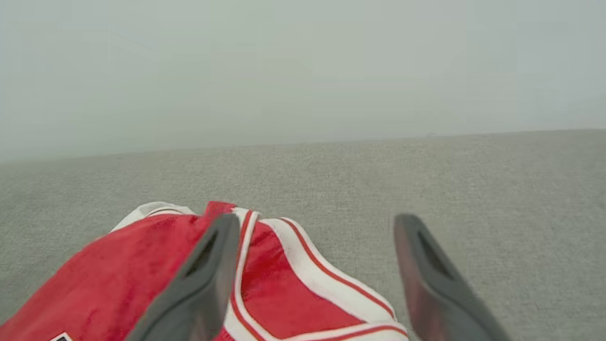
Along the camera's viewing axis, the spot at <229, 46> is 55 centimetres out.
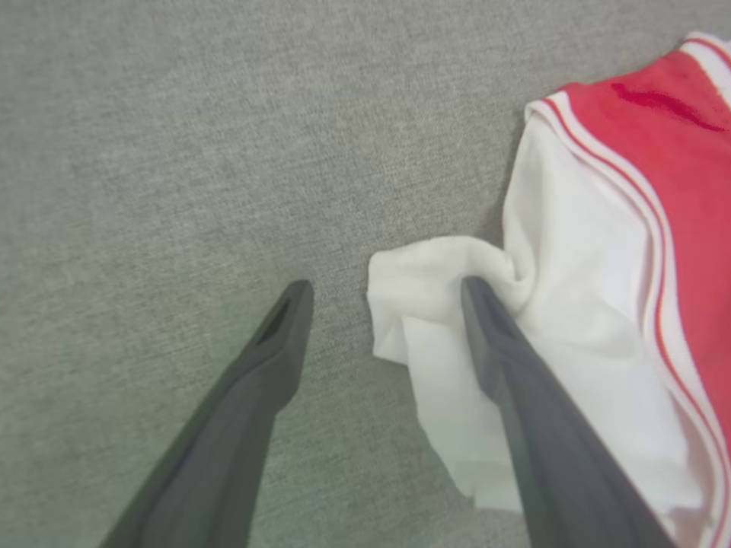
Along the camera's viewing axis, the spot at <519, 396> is 7 centimetres out.
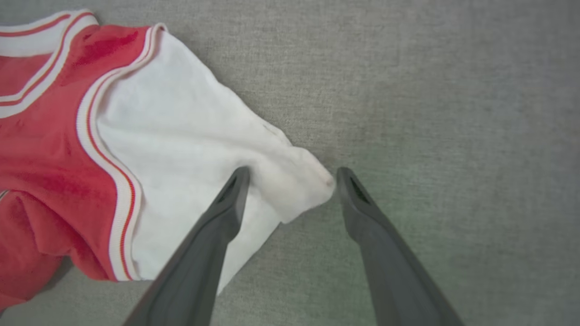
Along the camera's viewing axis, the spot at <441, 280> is 11 centimetres out.
